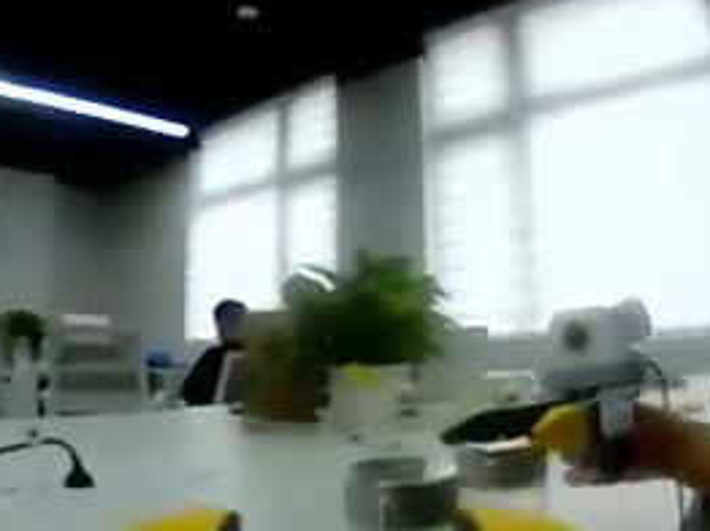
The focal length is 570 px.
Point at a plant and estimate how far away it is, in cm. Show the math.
Location: (375, 312)
Endpoints: (292, 315), (440, 304)
Span in pixels = sqrt((440 - 292)^2 + (315 - 304)^2) = 148 px
Physical span: about 31.7 cm
Depth = focal length * physical span / span in pixels = 570 * 31.7 / 148 = 122.1 cm
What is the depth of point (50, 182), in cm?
511.9
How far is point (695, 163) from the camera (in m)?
2.16
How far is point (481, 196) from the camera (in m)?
2.90
